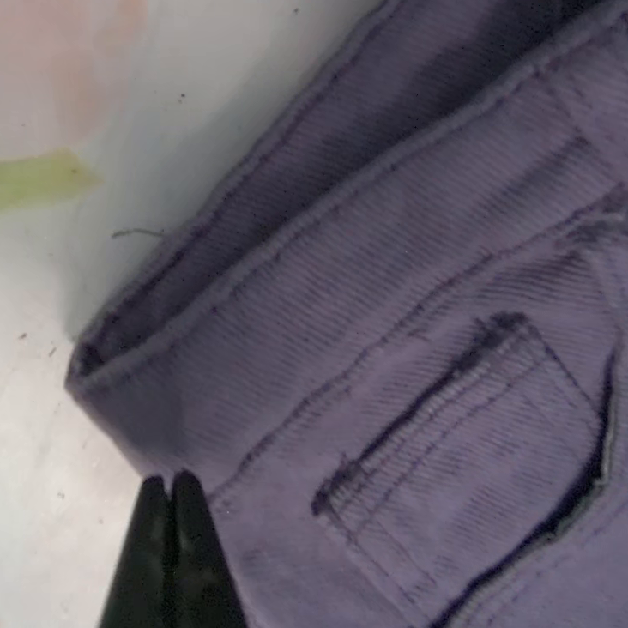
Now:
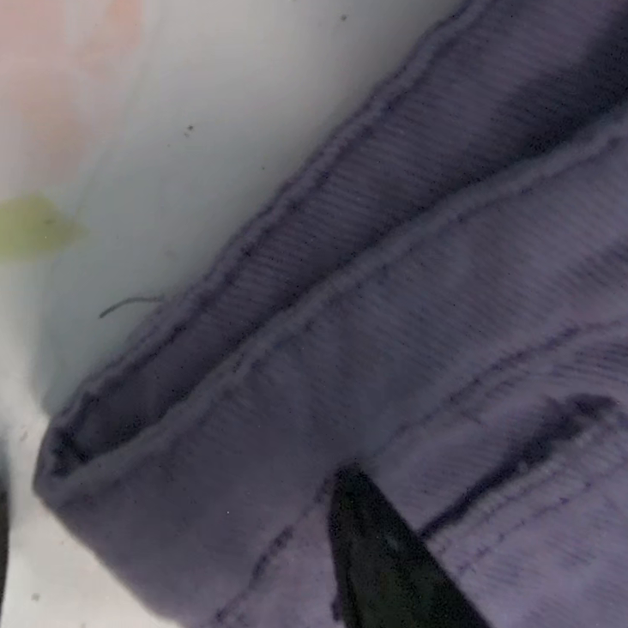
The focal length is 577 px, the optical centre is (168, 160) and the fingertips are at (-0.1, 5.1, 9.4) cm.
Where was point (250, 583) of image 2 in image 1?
[236, 475]
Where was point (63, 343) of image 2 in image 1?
[86, 271]
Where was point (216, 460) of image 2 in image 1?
[209, 354]
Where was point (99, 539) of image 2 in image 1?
[115, 424]
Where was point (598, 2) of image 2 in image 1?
out of view
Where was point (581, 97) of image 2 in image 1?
[476, 67]
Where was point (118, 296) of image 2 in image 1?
[128, 227]
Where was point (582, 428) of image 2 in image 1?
[501, 339]
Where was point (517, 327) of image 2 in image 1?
[445, 254]
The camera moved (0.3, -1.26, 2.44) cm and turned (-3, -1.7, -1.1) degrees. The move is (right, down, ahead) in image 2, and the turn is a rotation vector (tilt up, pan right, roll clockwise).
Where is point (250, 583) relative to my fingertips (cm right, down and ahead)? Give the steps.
Same point in image 1: (236, 475)
Lens distortion: small
With the camera's turn undone = (236, 475) rotated by (3, 1.7, 1.1) degrees = (246, 439)
Shift in y = 439 - 583 = -144 px
Pixels from centre = 439 - 160 = 279 px
Depth = (focal length * move down - pixels from centre * move ahead) / shift = (577 * (-1.26) - 279 * 2.44) / (-144) = (-727.02 - 680.76) / (-144) = -1407.78 / (-144) = 9.8 cm
Right of the camera ~ 1.4 cm
Down from the camera ~ 6.7 cm
From the fingertips = (right, down, depth) - fingertips = (1.4, 6.7, 9.8) - (-0.1, 5.1, 9.4) = (1.5, 1.6, 0.4) cm
Between the fingers? maybe
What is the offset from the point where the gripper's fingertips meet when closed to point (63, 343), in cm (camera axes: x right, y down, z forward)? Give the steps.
Same point in image 1: (86, 271)
Lens distortion: small
With the camera's turn undone = (86, 271) rotated by (3, 1.7, 1.1) degrees = (102, 238)
Shift in y = 238 - 343 = -105 px
Pixels from centre = 238 - 160 = 78 px
Depth = (focal length * move down - pixels from centre * move ahead) / shift = (577 * (-1.26) - 78 * 2.44) / (-105) = (-727.02 - 190.32) / (-105) = -917.34 / (-105) = 8.7 cm
Right of the camera ~ -1.6 cm
Down from the camera ~ 2.6 cm
From the fingertips = (right, down, depth) - fingertips = (-1.6, 2.6, 8.7) - (-0.1, 5.1, 9.4) = (-1.5, -2.5, -0.7) cm
Between the fingers? no
